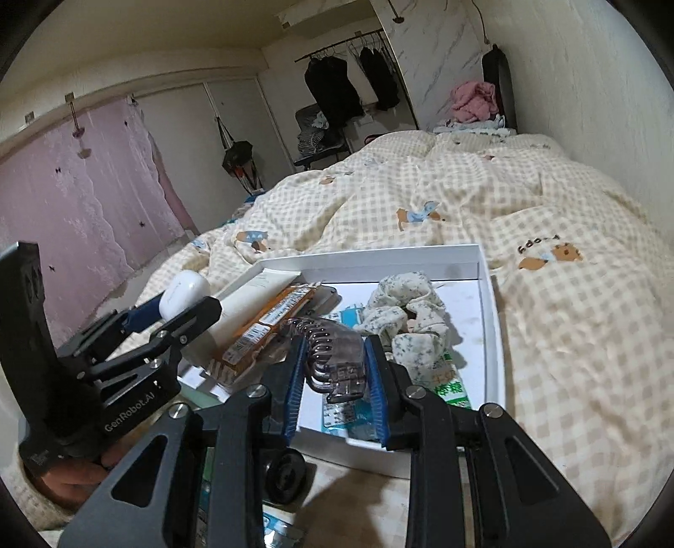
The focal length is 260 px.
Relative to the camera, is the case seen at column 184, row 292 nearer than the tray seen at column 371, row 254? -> yes
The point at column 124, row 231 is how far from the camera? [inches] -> about 46.2 in
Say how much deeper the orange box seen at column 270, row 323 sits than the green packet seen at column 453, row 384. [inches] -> about 3.4 in
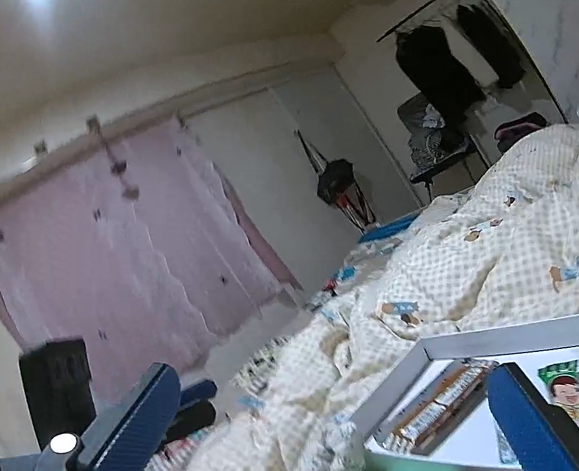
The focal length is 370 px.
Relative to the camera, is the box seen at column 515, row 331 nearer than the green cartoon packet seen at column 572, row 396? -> no
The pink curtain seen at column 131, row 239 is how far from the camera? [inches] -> about 64.9 in
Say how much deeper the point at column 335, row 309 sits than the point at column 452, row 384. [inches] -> about 16.9 in
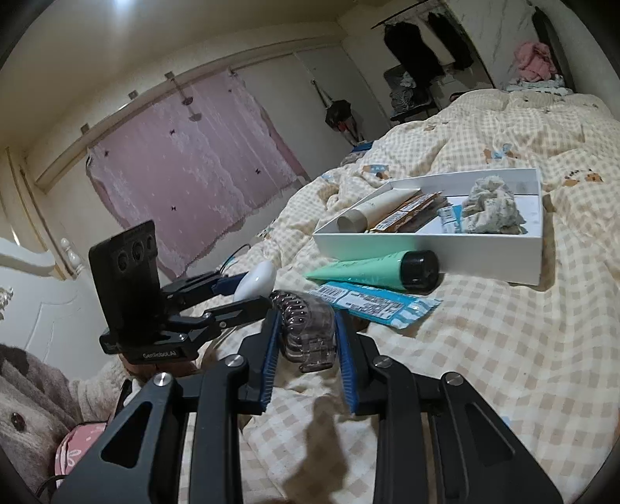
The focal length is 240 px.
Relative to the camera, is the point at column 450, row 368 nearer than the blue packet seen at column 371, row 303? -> yes
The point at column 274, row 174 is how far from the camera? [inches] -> about 70.9 in
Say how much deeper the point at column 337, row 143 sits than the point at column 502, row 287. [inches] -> about 80.4 in
